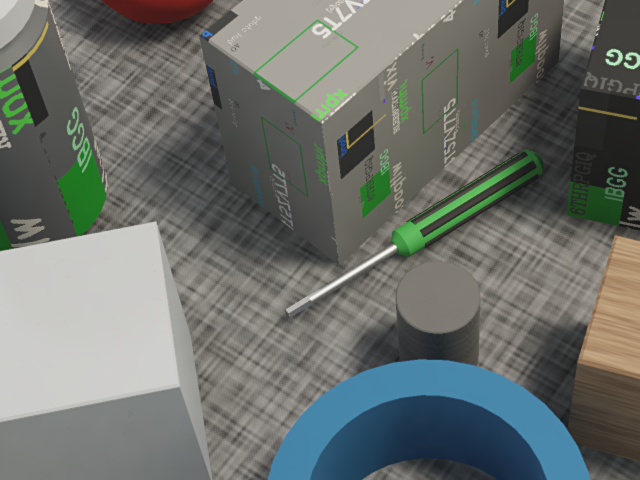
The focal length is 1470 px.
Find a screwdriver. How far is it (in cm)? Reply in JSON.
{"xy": [442, 218], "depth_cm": 55.7}
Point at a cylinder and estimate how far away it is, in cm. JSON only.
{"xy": [438, 314], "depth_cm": 49.9}
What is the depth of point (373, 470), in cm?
51.3
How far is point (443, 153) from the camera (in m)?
0.575
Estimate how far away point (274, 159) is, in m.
0.539
